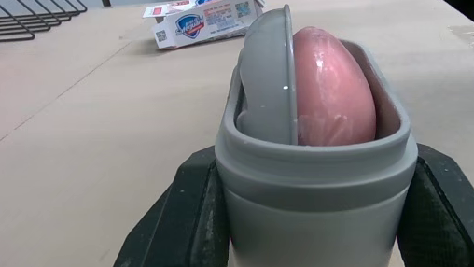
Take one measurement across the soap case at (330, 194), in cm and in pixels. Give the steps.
Actual size ≈ 4.0 cm
Edge pixels: (216, 164), (400, 214)
Apparent size = √((400 - 216)² + (214 - 164)²) = 191 px
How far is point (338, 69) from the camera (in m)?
0.083
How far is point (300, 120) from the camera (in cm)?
7.5
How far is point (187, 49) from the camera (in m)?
0.405
